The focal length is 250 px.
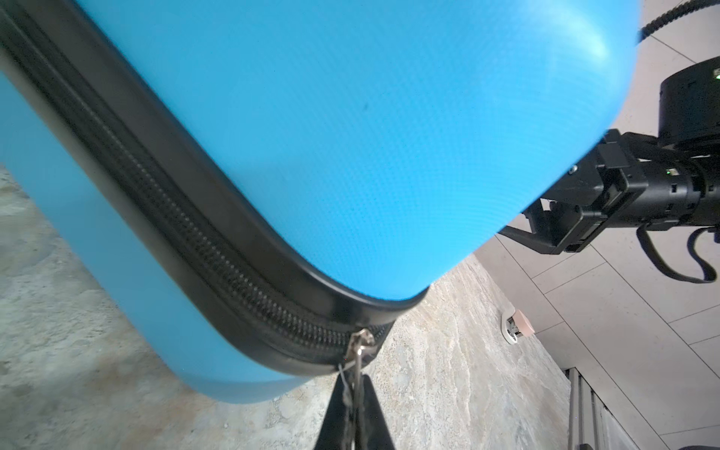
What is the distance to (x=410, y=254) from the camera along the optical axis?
68 mm

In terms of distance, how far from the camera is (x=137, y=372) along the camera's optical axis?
137 millimetres

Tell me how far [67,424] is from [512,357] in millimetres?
492

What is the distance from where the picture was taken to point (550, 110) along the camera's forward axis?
4.8 cm

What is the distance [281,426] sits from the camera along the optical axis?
0.525ft

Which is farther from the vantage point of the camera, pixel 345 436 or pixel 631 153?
pixel 631 153

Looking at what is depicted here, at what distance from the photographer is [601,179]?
222mm

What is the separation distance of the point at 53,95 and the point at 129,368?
12.9cm

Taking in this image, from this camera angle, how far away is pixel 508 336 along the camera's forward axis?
419 mm

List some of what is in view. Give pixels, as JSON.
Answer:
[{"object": "black zipper band", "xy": [195, 234]}]

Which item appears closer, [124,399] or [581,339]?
[124,399]

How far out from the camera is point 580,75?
1.81 inches

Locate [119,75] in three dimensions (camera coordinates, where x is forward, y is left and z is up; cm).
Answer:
(6.0, 5.5, 3.7)

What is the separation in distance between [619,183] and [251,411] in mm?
332

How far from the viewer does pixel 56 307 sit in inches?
5.28

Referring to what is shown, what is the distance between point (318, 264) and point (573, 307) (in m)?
0.69

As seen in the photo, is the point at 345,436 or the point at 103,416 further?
the point at 103,416

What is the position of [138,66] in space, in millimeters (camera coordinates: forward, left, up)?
(61, 51, 39)
